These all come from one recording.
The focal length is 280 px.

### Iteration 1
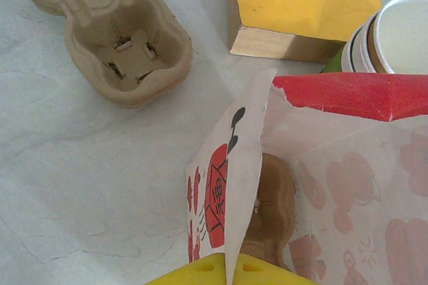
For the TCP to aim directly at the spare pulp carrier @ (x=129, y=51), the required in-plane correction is 10.5cm left and 4.7cm up.

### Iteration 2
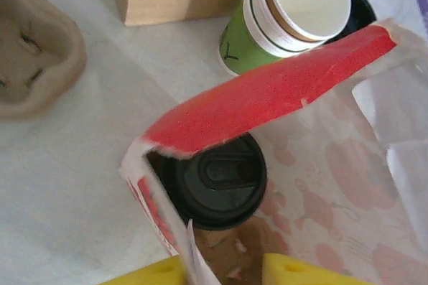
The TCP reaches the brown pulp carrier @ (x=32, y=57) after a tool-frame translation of 17.9cm left, 4.6cm up and 20.8cm forward.
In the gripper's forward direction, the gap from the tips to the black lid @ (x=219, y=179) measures 11.2cm.

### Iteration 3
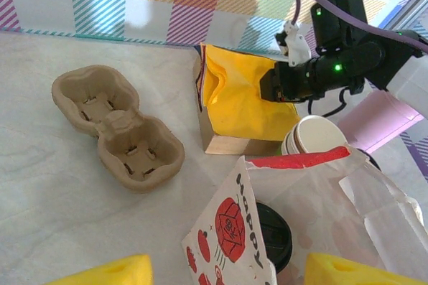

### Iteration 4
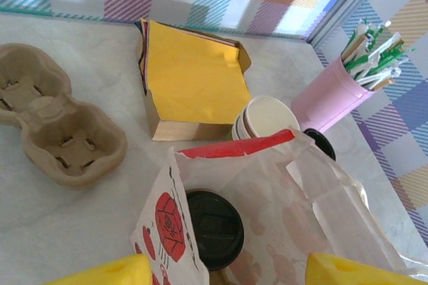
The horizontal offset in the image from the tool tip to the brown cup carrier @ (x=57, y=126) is 21.5cm left.

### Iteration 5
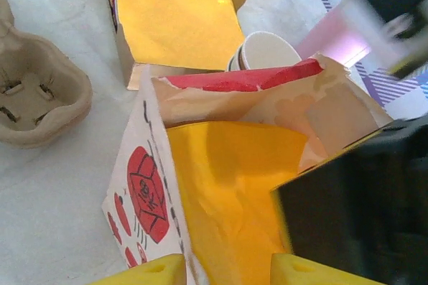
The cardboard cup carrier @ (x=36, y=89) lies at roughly 30.7cm from the camera.

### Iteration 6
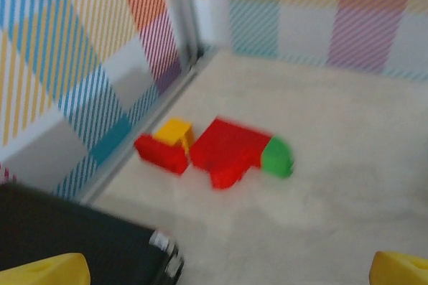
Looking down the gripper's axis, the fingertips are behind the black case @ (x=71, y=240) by 10.5cm.
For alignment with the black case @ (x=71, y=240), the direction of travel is left.
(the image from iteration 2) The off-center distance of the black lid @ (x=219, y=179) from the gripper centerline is 0.5cm left.
